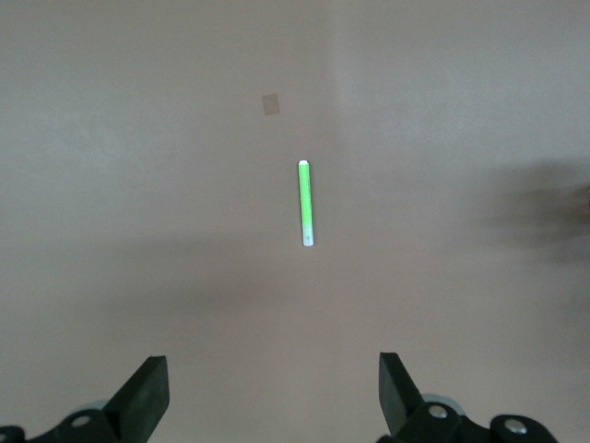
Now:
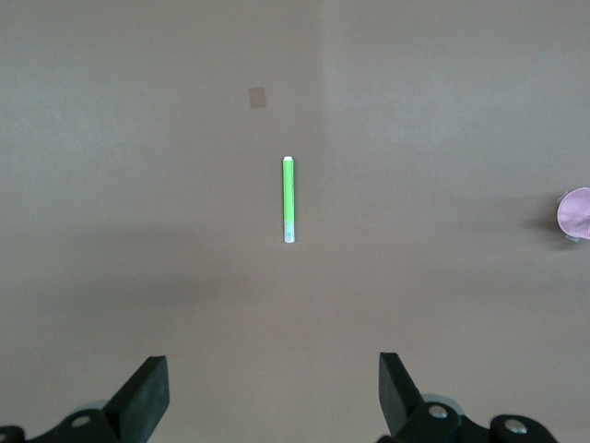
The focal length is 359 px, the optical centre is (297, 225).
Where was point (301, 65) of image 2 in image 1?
[312, 70]
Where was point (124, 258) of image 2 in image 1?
[151, 267]
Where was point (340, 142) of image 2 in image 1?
[355, 143]
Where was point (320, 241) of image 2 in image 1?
[339, 243]
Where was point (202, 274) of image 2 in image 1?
[224, 280]
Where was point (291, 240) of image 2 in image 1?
[310, 243]
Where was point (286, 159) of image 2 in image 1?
[301, 163]
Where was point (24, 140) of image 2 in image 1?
[57, 159]
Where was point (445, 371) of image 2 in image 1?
[476, 373]
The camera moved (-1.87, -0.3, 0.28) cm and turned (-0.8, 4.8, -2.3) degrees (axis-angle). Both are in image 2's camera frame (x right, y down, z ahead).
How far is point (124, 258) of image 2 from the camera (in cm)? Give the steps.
In image 1: (151, 267)
Lens distortion: small
With the camera's turn undone = (151, 267) rotated by (0.8, -4.8, 2.3) degrees = (113, 257)
Shift in x = 113 − 124 = -11 px
Pixels from centre = 113 − 297 = -184 px
Depth = (focal length × move right − pixels from centre × move ahead) / shift = (359 × (-1.87) − (-184) × 0.28) / (-11) = (-671.33 − (-51.52)) / (-11) = -619.81 / (-11) = 56.3 cm
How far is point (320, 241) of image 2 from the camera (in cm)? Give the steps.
In image 1: (339, 243)
Lens distortion: small
With the camera's turn undone = (339, 243) rotated by (0.8, -4.8, 2.3) degrees = (308, 239)
Shift in x = 308 − 320 = -12 px
Pixels from centre = 308 − 297 = 11 px
Depth = (focal length × move right − pixels from centre × move ahead) / shift = (359 × (-1.87) − 11 × 0.28) / (-12) = (-671.33 − 3.08) / (-12) = -674.41 / (-12) = 56.2 cm
